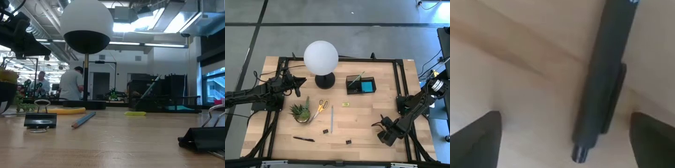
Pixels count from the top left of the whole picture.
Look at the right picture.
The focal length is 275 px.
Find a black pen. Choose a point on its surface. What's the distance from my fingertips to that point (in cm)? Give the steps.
Where the fingertips would meet: pixel (571, 125), depth ≈ 10.9 cm
Black pen: pixel (610, 54), depth ≈ 9.7 cm
Ahead = object depth − fingertip depth = 9.7 − 10.9 = -1.2 cm
Right of the fingertips ≈ 1.2 cm
Down from the fingertips ≈ -2.7 cm
Total distance = √(ahead² + right² + down²) = √((-1.2)² + 1.2² + (-2.7)²) = 3.2 cm
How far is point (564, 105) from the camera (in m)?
0.112
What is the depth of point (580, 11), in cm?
9.3
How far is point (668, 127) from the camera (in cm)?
8.5
